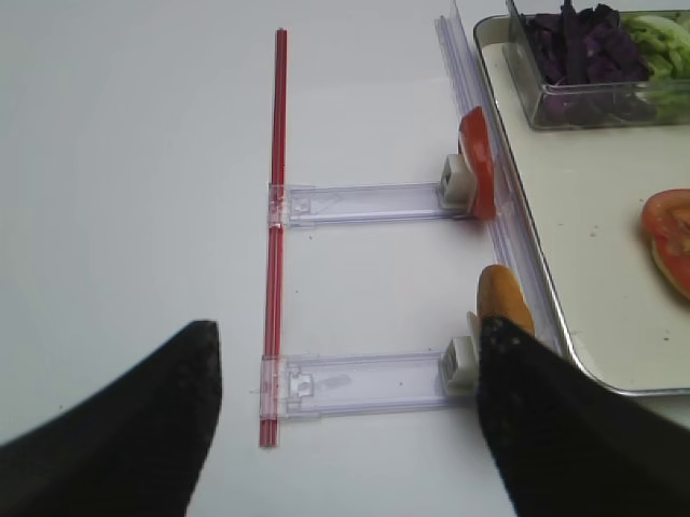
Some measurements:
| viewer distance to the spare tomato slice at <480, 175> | 0.359 m |
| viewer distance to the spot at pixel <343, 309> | 0.363 m |
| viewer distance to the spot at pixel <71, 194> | 0.420 m |
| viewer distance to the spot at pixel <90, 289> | 0.373 m |
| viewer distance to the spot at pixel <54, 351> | 0.348 m |
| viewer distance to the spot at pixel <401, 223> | 0.403 m |
